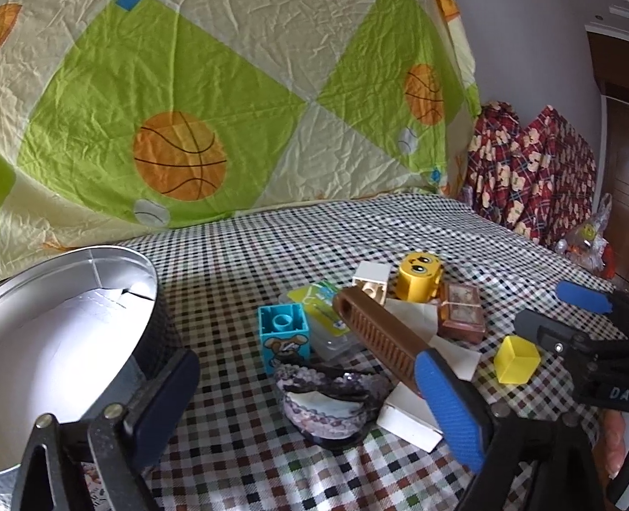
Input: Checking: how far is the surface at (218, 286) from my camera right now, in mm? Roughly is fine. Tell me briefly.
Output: That's 298 millimeters.
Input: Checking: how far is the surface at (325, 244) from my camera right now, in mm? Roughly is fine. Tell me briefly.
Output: That's 387 millimeters.
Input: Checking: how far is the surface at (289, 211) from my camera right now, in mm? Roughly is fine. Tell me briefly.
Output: That's 535 millimeters.
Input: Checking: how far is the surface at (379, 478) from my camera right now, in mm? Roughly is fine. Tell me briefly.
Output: That's 114 millimeters.
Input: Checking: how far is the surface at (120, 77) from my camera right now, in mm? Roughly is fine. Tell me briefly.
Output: That's 291 millimeters.
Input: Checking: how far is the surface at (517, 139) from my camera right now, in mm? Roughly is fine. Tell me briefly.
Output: That's 680 millimeters.
